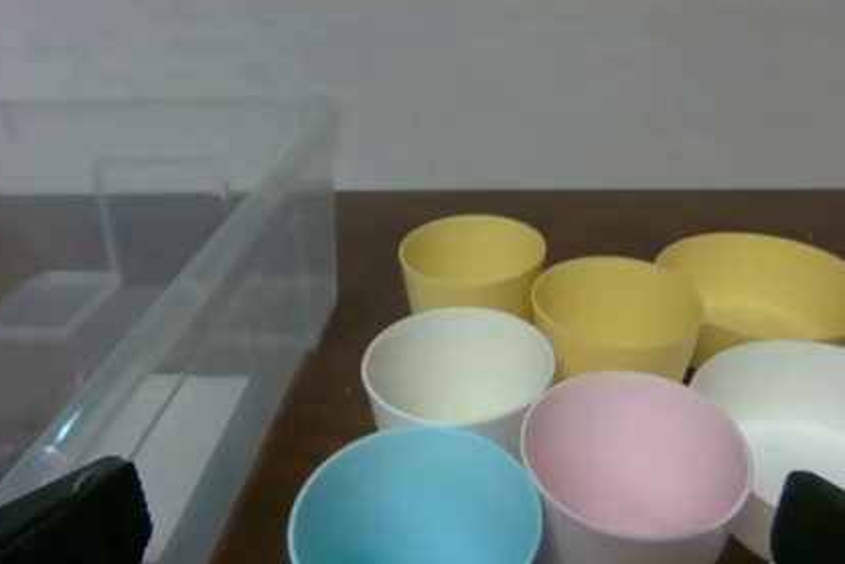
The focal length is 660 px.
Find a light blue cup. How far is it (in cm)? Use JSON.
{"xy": [418, 506], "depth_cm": 24.4}
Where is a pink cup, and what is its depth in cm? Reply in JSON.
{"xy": [639, 463], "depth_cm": 26.0}
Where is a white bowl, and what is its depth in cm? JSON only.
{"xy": [841, 416], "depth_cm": 32.2}
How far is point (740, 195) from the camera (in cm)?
58.8
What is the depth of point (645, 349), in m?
0.267
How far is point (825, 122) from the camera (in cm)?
56.6
